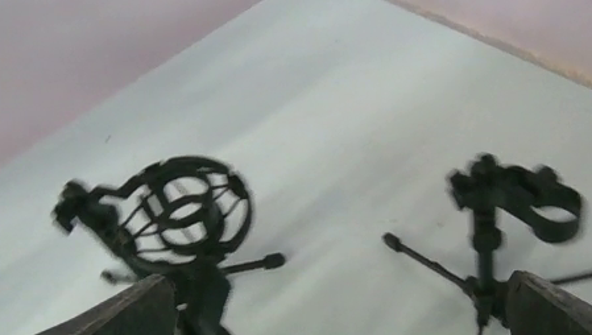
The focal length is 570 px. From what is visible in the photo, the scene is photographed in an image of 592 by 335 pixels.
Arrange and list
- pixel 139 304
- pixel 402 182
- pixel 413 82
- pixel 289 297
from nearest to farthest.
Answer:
pixel 139 304
pixel 289 297
pixel 402 182
pixel 413 82

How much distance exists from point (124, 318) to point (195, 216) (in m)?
0.276

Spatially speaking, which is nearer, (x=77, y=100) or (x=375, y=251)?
(x=375, y=251)

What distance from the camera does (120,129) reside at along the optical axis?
0.800 m

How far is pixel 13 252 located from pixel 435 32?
0.595m

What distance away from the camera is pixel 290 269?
0.559 metres

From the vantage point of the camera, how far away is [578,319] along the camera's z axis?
10.1 centimetres

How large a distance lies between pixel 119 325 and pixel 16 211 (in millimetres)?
703

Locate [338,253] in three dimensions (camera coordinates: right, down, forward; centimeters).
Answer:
(4.3, 8.6, 55.7)

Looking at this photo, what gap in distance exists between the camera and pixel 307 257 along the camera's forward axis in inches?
22.21

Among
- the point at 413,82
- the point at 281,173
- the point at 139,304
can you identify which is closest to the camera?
the point at 139,304

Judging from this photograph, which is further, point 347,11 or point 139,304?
point 347,11

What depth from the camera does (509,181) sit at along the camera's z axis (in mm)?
320

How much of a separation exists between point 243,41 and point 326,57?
0.491 ft

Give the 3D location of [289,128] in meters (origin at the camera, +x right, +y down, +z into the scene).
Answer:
(-0.006, -0.046, 0.709)

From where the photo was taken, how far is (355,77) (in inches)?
29.27

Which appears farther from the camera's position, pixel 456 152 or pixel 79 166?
pixel 79 166

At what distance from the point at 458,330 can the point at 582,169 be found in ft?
0.713

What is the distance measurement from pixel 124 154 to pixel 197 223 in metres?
0.404

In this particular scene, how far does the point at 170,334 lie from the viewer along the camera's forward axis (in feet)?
0.469

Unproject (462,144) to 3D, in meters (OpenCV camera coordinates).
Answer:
(0.183, -0.025, 0.613)

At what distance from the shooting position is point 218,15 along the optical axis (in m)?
0.976

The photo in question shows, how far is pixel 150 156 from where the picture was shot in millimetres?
743
